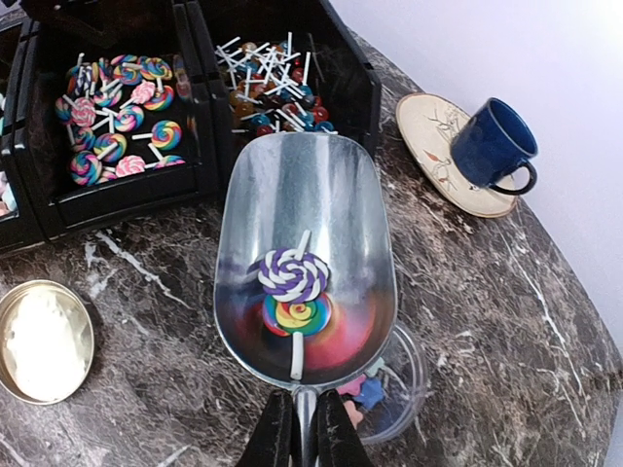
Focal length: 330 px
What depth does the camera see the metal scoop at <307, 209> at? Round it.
I'd estimate 12cm.
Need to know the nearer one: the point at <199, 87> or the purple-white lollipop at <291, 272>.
The purple-white lollipop at <291, 272> is closer.
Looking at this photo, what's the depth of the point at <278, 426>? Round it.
Estimated at 7cm.
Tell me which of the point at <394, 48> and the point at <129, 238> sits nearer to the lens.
The point at <129, 238> is nearer.
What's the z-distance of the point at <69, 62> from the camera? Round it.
Estimated at 21cm.
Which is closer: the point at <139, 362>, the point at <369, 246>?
The point at <369, 246> is the nearer one.
